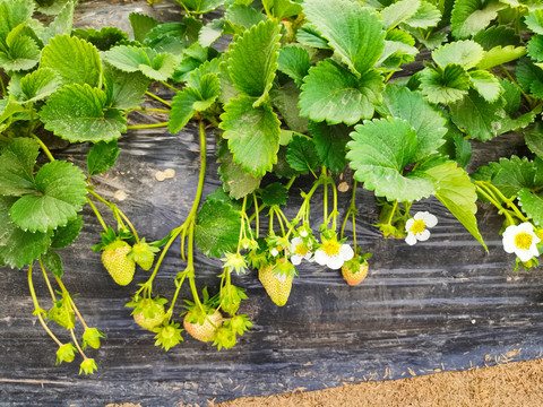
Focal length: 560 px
* **width across the white strawberry flower at <333, 253> (inches):** 1
* **distance camera to the unripe green strawberry at <119, 261> (inches):** 17
* **est. distance the green strawberry leaf at <388, 159> to the unripe green strawberry at <119, 261> (inches):** 8
* **the green strawberry leaf at <388, 159> real width (inches):** 2
